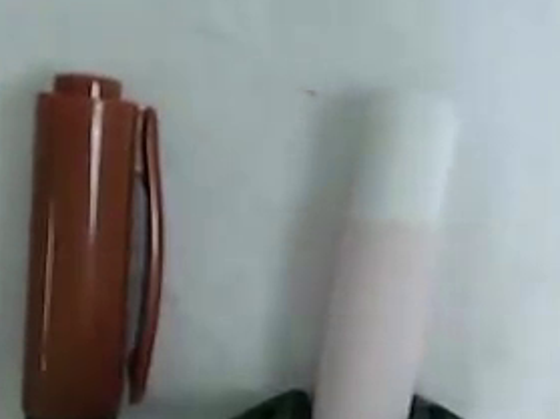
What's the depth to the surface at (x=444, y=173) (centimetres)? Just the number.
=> 12.5
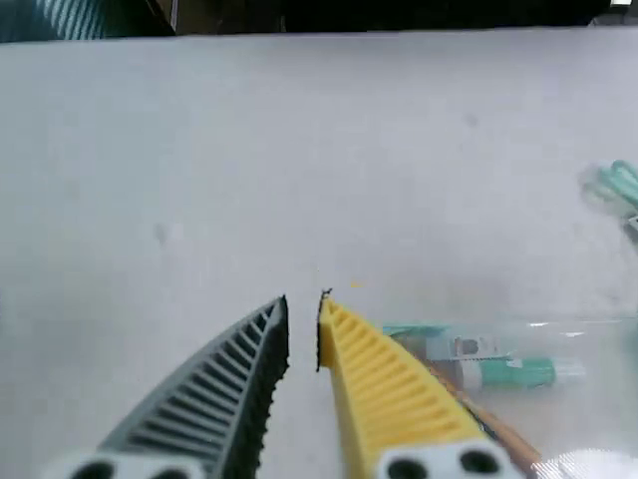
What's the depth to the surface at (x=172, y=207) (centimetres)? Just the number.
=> 35.8
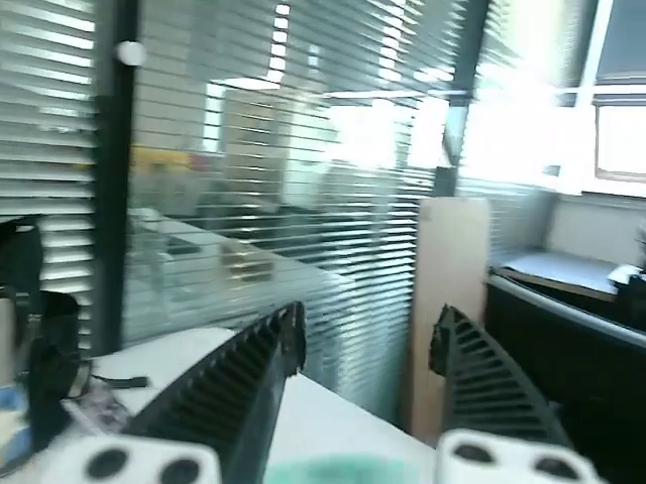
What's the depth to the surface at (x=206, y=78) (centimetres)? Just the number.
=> 69.4
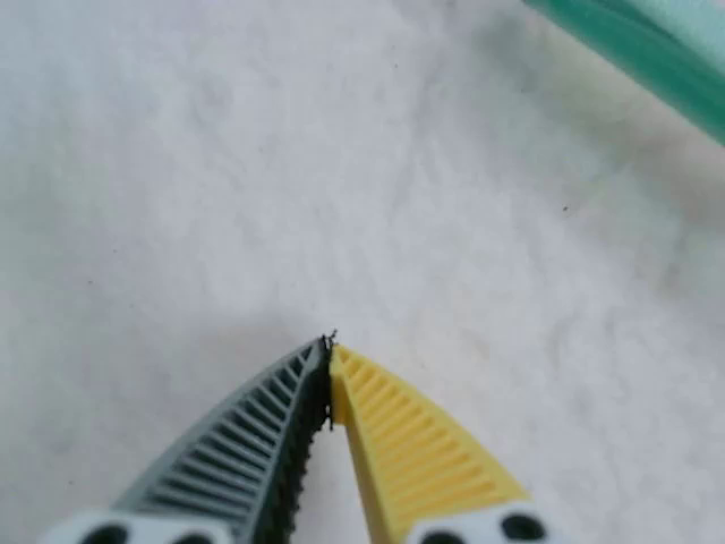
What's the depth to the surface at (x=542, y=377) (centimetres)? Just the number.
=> 13.4
